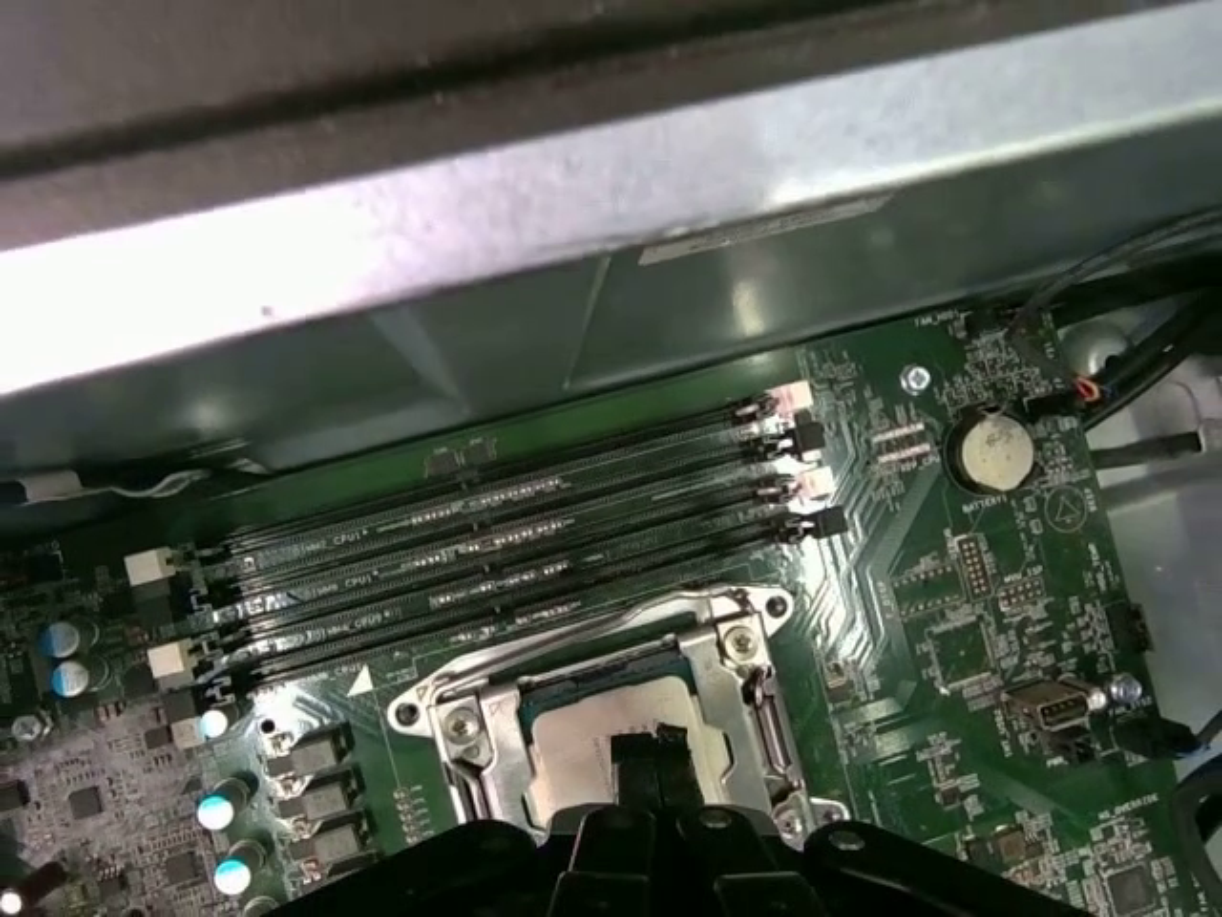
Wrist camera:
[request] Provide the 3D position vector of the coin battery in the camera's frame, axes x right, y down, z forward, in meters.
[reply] (0.099, -0.003, 0.194)
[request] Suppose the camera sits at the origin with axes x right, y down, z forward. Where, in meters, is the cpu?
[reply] (-0.009, 0.067, 0.178)
